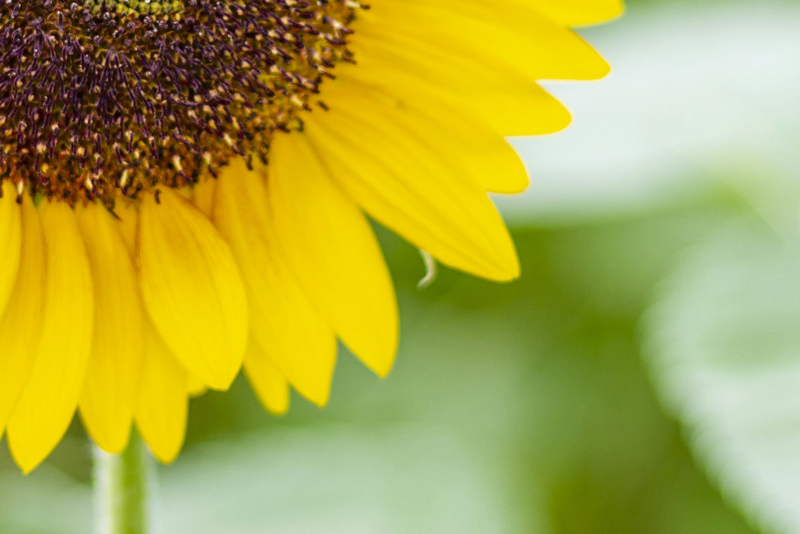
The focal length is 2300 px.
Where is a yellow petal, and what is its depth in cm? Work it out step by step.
Pixel: (56, 342)
Endpoints: (31, 471), (77, 212)
Apparent span = sqrt((77 - 31)^2 + (471 - 212)^2) = 263 px
True span ≈ 3.4 cm
Depth = focal length * true span / apparent span = 2300 * 3.4 / 263 = 29.7 cm
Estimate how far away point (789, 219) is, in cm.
42.2
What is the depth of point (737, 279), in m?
0.406
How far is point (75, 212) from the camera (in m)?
0.303
